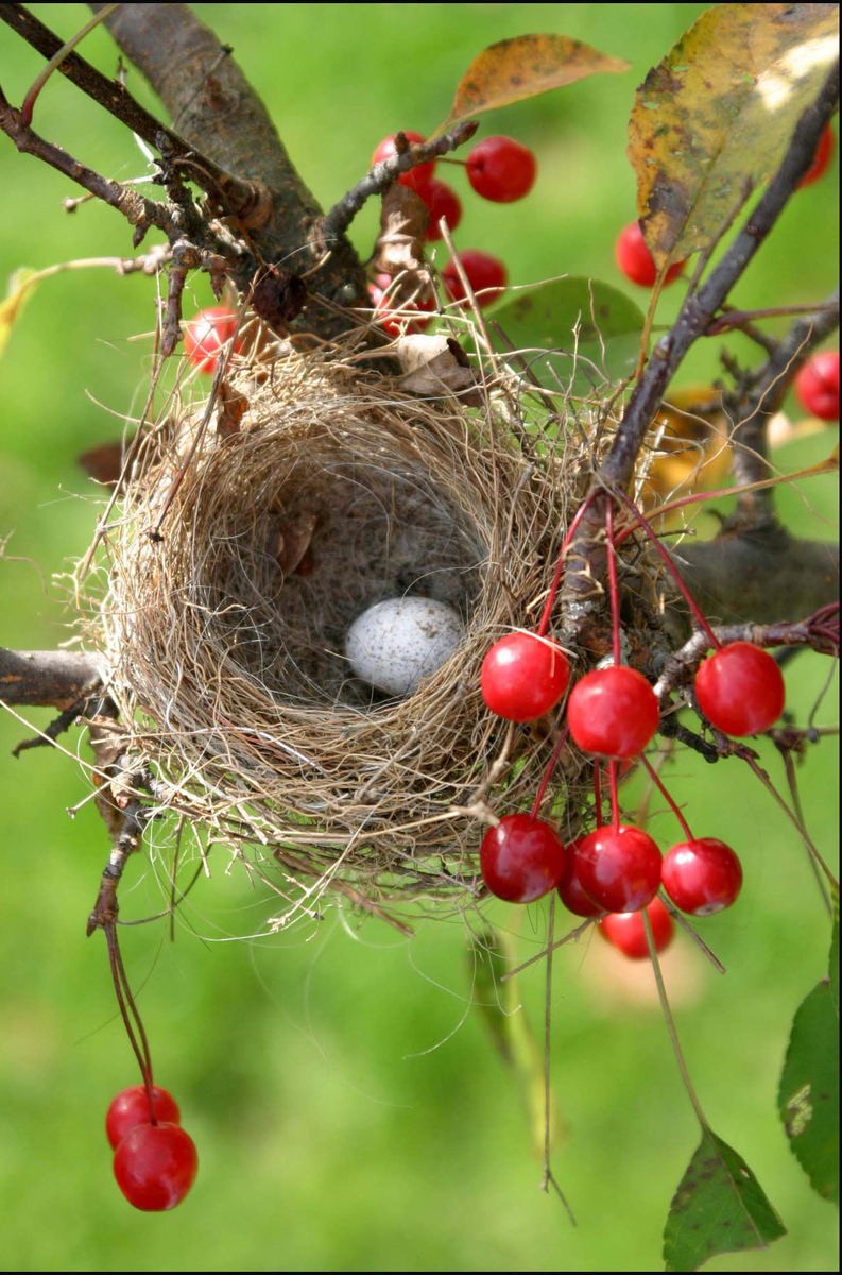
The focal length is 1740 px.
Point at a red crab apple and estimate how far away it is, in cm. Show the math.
Position in the image: (521, 859)
Endpoints: (518, 901), (523, 815)
Size in pixels = sqrt((523 - 518)^2 + (901 - 815)^2) = 86 px
Physical size ≈ 1.3 cm
Depth = focal length * physical size / size in pixels = 1740 * 1.3 / 86 = 26.3 cm
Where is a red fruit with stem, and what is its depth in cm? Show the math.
Position in the image: (740, 689)
Endpoints: (721, 648), (759, 732)
Size in pixels = sqrt((759 - 721)^2 + (732 - 648)^2) = 92 px
Physical size ≈ 1.3 cm
Depth = focal length * physical size / size in pixels = 1740 * 1.3 / 92 = 24.6 cm
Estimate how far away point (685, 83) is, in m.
0.255
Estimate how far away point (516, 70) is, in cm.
30.2
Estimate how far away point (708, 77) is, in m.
0.254
